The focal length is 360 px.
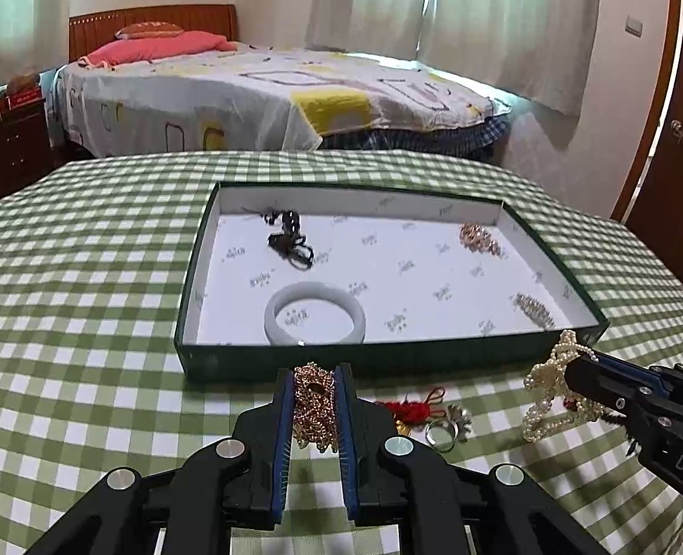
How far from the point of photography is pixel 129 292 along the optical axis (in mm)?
244

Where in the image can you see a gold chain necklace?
(314, 405)

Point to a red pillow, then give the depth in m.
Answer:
[159,47], 1.530 m

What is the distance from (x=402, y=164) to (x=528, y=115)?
139.6 centimetres

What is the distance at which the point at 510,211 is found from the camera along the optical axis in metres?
0.38

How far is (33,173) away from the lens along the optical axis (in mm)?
1382

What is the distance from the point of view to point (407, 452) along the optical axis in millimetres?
71

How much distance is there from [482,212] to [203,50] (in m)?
2.09

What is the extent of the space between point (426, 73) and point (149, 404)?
1870 mm

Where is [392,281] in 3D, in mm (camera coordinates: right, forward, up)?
(43, 296, -3)

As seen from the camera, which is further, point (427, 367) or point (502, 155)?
point (502, 155)

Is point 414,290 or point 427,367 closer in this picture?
point 427,367

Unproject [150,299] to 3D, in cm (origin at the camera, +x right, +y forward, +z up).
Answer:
(-14.2, 24.2, -1.6)

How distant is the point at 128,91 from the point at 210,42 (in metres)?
1.22

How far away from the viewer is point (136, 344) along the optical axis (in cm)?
20.7

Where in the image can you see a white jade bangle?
(315, 313)

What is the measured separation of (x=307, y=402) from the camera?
0.12 metres

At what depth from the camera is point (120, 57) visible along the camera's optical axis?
1394mm

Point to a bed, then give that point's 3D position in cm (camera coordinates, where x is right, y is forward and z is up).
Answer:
(252, 91), at (-16.4, 60.8, 35.9)

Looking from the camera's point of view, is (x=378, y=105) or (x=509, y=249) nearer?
(x=509, y=249)

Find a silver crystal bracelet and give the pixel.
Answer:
(535, 310)

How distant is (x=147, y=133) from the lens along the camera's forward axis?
2.887ft

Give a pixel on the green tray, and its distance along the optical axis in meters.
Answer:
(188, 302), 0.207 meters
